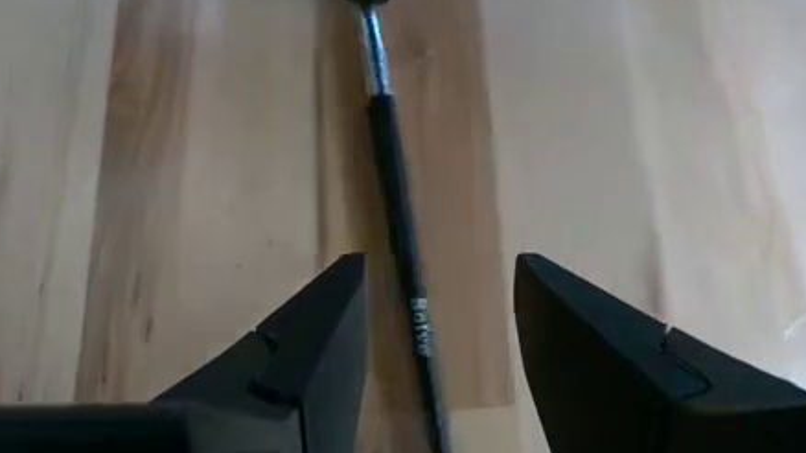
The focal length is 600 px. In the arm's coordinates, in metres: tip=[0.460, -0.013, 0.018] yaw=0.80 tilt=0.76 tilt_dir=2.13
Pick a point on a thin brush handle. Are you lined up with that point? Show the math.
Thin brush handle: at (385, 118)
Going straight down, the gripper lands at: (418, 296)
Error right in the picture ~ -0.009 m
Error up in the picture ~ 0.040 m
Picture right, in the arm's axes = (cos(yaw), sin(yaw)) = (cos(0.80), sin(0.80)) = (0.697, 0.717)
Picture up, in the arm's axes = (-sin(yaw), cos(yaw)) = (-0.717, 0.697)
Move = error right * picture right + error up * picture up = -0.009 * (0.697, 0.717) + 0.040 * (-0.717, 0.697) = (-0.035, 0.021) m
New position = tip + move = (0.460, -0.013) + (-0.035, 0.021) = (0.425, 0.008) m
Length of the move = sqrt((-0.035)**2 + 0.021**2) = 0.041 m
Lined up (within 0.02 m)? 0.041 >= 0.02, so no
